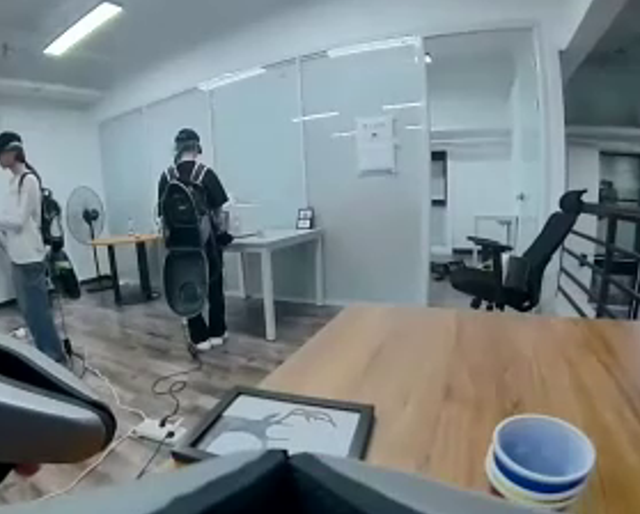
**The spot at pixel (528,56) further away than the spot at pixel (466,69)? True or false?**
False

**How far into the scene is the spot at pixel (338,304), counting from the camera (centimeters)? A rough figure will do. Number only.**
339

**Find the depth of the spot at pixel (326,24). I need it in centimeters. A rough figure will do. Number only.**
292

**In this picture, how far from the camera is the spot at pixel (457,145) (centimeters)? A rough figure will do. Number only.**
475

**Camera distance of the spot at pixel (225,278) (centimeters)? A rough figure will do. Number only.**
383

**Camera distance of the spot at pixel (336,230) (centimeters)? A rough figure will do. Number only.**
327

